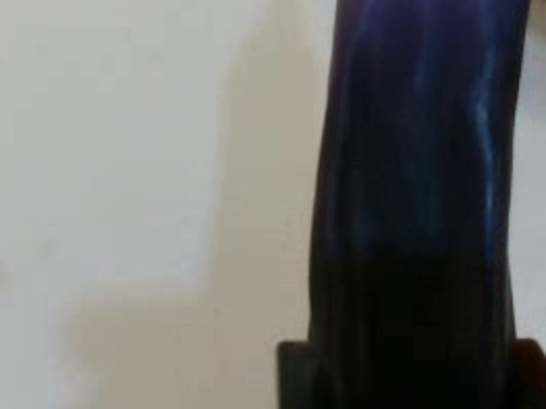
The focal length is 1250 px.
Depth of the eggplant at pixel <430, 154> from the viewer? about 16.4cm
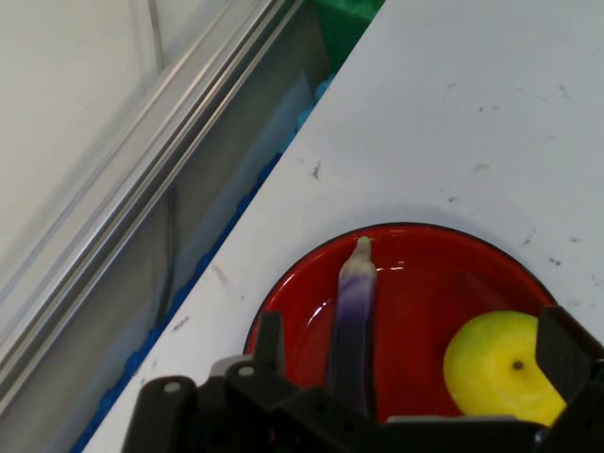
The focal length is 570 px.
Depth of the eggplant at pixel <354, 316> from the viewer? about 43.6cm
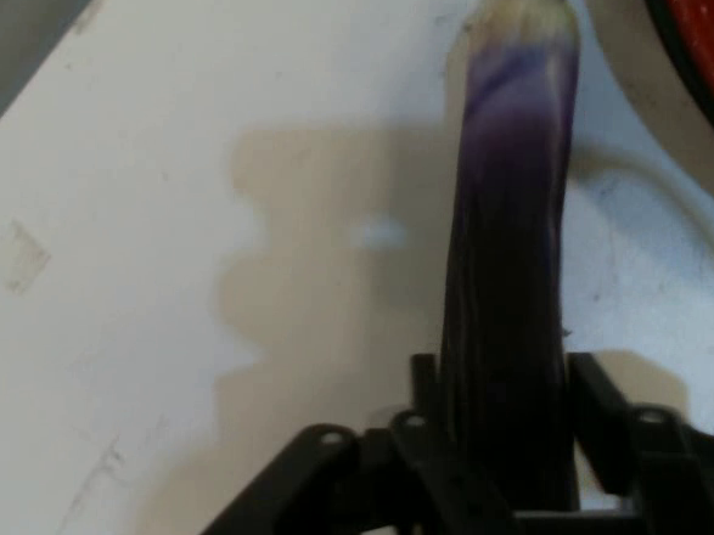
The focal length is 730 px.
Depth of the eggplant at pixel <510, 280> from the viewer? about 16.4cm
